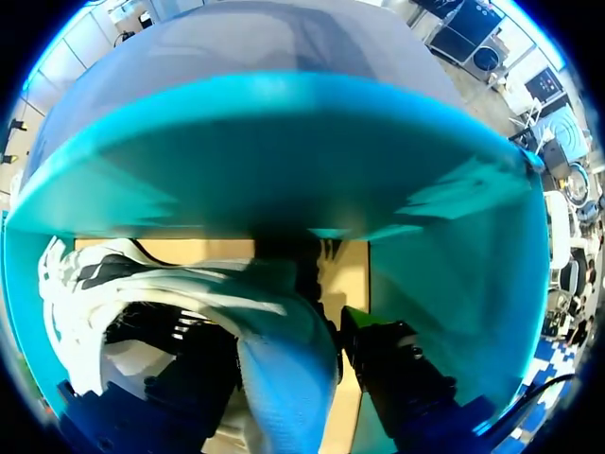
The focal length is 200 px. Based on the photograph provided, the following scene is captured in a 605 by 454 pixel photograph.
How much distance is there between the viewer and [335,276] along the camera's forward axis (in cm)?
15.2

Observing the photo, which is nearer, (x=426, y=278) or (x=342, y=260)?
(x=426, y=278)

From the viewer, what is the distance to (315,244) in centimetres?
15.4

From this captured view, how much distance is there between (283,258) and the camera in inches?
5.91

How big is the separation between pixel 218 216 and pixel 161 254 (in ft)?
0.33

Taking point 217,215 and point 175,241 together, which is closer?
point 217,215

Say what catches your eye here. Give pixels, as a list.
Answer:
- box wall [285, 152]

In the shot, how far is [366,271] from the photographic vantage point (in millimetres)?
154

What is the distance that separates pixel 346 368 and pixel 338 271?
90 millimetres

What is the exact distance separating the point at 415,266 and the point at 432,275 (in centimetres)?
1.5

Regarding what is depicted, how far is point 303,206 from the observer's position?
0.08 metres

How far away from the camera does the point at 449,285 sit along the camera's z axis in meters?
0.07

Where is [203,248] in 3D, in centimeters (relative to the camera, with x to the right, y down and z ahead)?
(-7.8, 1.3, 14.7)

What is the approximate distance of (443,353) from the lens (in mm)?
61

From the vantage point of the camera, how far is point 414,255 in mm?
95

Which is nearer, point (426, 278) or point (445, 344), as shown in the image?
point (445, 344)

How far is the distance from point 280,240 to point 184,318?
0.09m

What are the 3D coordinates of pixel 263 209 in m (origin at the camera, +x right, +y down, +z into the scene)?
(-0.016, -0.009, 0.082)
